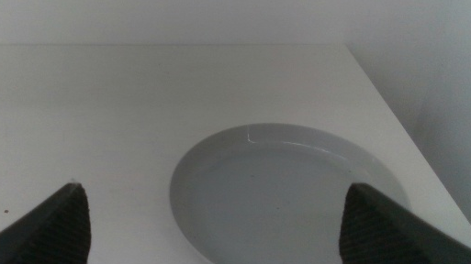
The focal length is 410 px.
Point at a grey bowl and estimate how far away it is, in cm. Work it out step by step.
Position in the image: (290, 187)
Edges: (170, 196), (407, 196)
Size in the image = 407 - 170 = 237 px
Real size ~ 18.9 cm
Distance = focal length * real size / size in the image = 410 * 18.9 / 237 = 32.7 cm
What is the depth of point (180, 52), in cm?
61.1
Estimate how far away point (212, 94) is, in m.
0.502
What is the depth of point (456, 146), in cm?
56.2
